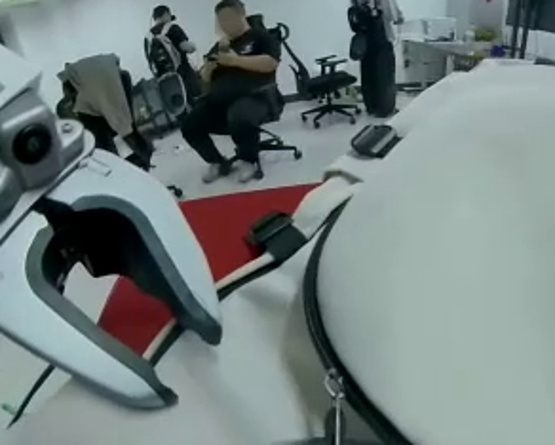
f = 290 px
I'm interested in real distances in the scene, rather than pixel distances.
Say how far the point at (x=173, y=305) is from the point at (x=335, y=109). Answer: 3430 mm
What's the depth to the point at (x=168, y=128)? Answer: 4394 mm
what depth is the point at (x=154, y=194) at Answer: 143 mm
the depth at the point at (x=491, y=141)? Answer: 138 mm
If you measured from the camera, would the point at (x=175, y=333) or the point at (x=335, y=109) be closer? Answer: the point at (x=175, y=333)
